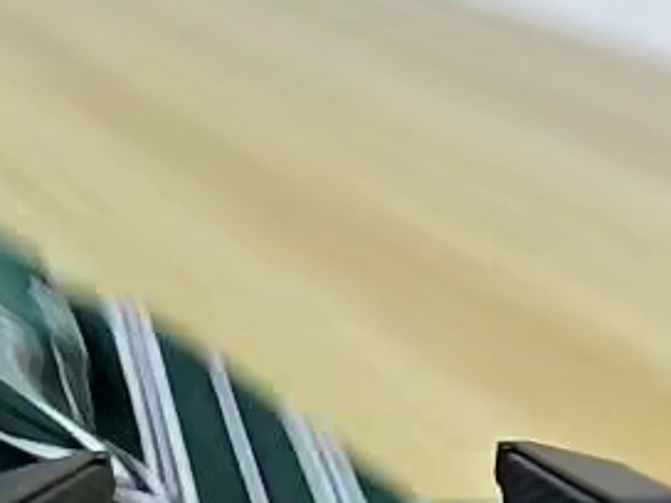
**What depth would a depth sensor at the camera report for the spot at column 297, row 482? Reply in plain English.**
The spot at column 297, row 482 sits about 17.2 centimeters away.

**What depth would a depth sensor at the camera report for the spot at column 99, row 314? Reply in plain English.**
The spot at column 99, row 314 sits about 20.3 centimeters away.

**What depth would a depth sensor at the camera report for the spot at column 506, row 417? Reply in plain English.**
The spot at column 506, row 417 sits about 22.2 centimeters away.

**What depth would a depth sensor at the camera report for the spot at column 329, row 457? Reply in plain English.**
The spot at column 329, row 457 sits about 18.1 centimeters away.

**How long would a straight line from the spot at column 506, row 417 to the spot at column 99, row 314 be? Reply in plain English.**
I get 12.2 centimeters.

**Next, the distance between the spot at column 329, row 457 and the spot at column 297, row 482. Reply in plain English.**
Just about 1.2 centimeters.

